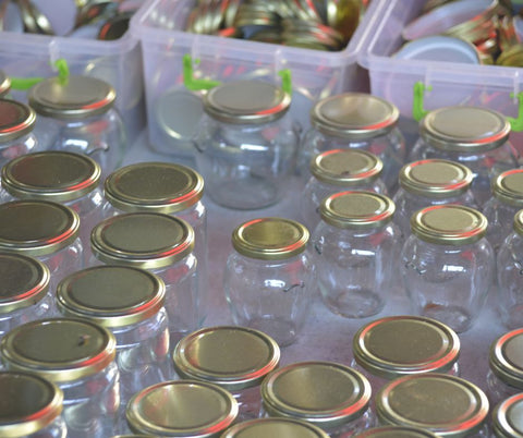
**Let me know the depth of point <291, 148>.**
1.612 m

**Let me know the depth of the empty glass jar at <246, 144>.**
1.595 m

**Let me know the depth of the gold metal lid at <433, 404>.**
1.177 m

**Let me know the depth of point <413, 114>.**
1.622 m

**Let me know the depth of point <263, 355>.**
1.233 m

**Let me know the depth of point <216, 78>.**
1.674 m

